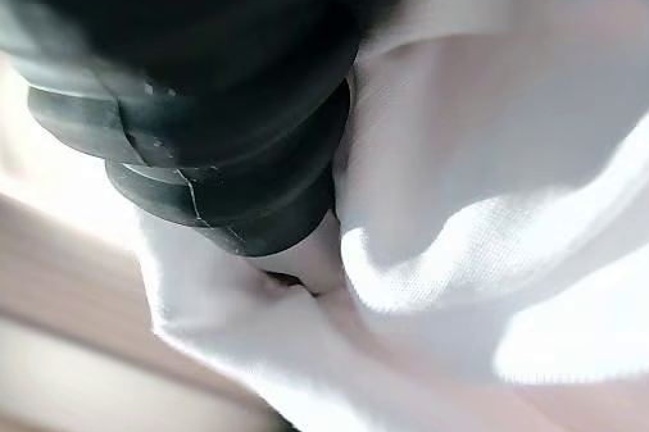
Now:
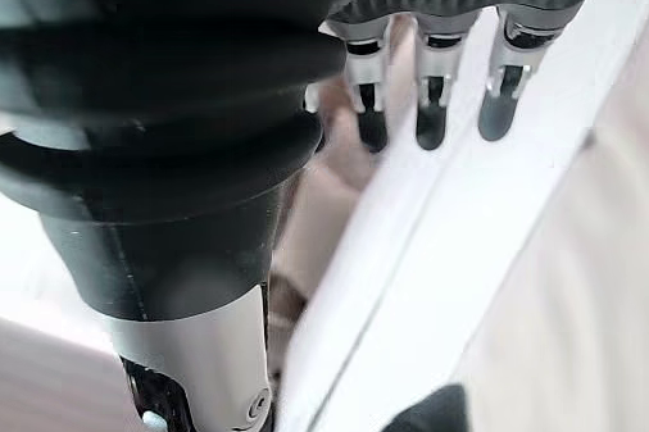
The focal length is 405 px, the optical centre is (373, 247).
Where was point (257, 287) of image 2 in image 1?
on the gripper
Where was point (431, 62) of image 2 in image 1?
moved
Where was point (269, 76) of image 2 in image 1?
on the gripper
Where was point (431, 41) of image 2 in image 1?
moved
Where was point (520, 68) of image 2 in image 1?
moved
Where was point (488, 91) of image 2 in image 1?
moved
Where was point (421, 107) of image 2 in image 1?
moved
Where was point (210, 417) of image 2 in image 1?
moved
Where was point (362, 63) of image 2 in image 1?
moved
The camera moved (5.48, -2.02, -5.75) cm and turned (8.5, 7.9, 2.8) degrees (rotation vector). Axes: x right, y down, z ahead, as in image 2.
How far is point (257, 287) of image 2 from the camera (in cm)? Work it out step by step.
Same point in image 1: it moves with the camera, so can't triangulate
Depth by eye ≈ 7.4 cm
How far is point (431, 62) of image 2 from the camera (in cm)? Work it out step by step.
Same point in image 1: it moved, so can't triangulate
Depth by eye ≈ 14.6 cm
